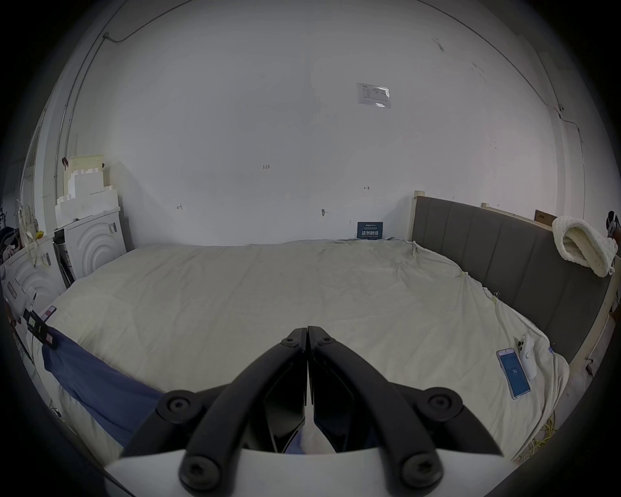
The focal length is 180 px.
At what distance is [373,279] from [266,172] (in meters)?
0.835

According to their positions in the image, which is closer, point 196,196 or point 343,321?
point 343,321

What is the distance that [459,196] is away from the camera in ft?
3.601

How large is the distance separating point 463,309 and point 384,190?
2.850 ft

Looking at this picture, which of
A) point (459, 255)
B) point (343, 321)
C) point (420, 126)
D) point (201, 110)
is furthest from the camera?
point (420, 126)

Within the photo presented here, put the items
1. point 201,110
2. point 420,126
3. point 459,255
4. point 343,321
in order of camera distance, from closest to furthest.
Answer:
point 343,321, point 459,255, point 201,110, point 420,126

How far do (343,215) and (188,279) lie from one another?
921 millimetres

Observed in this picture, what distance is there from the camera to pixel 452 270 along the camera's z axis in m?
0.617

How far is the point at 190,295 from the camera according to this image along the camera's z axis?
54.1cm

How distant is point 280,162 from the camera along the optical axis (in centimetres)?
100.2

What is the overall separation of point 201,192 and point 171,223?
353 millimetres

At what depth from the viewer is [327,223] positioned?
114.1cm

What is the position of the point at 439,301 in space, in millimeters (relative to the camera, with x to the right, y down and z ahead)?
(408, 167, 476)

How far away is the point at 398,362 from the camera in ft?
1.040

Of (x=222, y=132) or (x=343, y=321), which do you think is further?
(x=222, y=132)

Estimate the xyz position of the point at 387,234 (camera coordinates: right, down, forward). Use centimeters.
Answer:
(52.4, -10.1, 117.7)

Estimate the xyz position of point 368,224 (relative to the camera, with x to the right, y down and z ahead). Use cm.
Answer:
(37.3, -15.8, 115.1)

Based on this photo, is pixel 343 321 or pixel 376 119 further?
pixel 376 119

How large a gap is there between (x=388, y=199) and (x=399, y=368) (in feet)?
3.388

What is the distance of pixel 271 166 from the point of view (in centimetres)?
100.6

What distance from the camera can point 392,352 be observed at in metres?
0.344

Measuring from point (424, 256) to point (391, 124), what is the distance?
85.1 cm

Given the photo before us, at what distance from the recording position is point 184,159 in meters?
0.941
